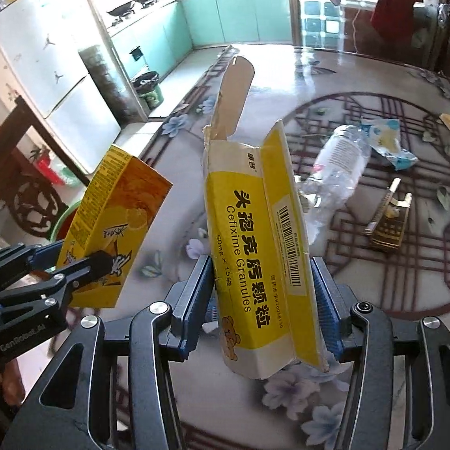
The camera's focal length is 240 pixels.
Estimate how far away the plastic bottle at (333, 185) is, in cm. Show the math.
True span ~ 5.6 cm
Edge pixels: (311, 173), (351, 195)
Span in the image = sqrt((351 - 311)**2 + (195 - 173)**2) = 46 px
Distance = focal length * true span / span in the image = 240 * 5.6 / 46 = 29.2 cm
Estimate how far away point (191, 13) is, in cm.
208.7
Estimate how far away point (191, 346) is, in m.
0.071
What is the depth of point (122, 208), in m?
0.158
